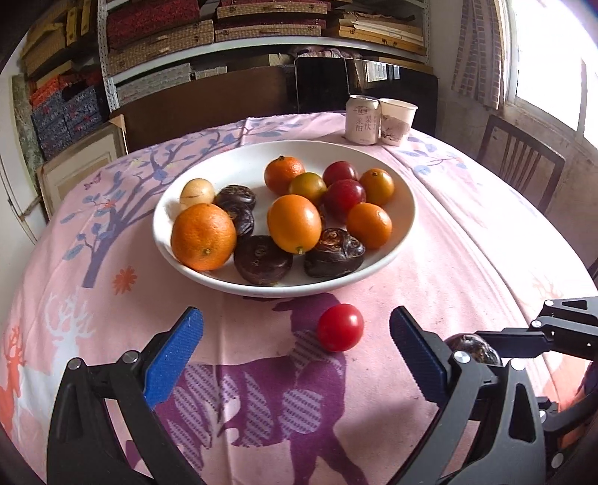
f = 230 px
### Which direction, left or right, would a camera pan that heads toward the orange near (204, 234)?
left

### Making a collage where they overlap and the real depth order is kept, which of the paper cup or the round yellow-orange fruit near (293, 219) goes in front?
the round yellow-orange fruit

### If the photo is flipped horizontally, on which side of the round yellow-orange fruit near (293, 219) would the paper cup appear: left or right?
left

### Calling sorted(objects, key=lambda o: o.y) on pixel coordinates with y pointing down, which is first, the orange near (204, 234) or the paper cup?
the paper cup

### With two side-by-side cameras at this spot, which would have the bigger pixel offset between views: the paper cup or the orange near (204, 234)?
the orange

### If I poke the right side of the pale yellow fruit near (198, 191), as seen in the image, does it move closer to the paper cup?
no

